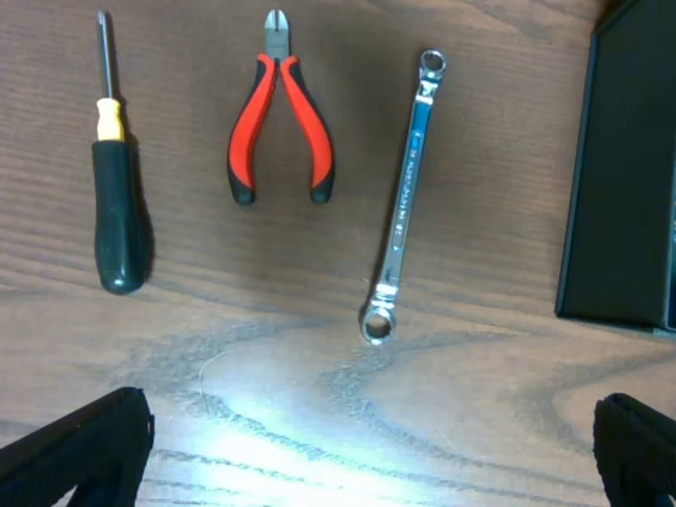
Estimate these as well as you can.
[request] please estimate depth for the spot at pixel (x=300, y=247)
(Unit: centimetres)
[reply] 25.1cm
[request] Where along the depth axis is the spot at pixel (x=85, y=389), counting from the camera (centimetres)?
[reply] 24.0cm
[request] what depth is the spot at pixel (x=521, y=66) at
(Unit: centimetres)
[reply] 26.7cm
[request] How far into the scene is the spot at pixel (x=130, y=142), counting from the camera (centimetres)?
[reply] 25.1cm
